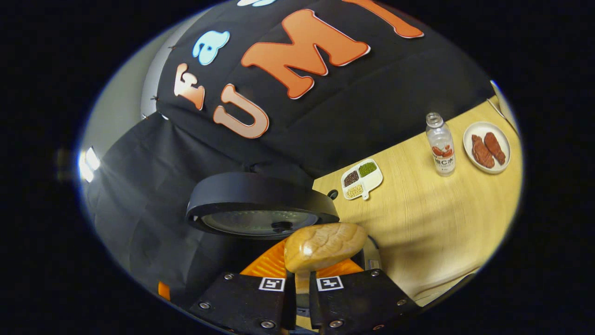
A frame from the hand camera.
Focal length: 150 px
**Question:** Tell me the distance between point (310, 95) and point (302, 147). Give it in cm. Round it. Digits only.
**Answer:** 27

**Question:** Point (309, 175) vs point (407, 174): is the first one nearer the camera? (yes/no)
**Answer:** no

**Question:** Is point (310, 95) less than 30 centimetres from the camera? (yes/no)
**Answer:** no

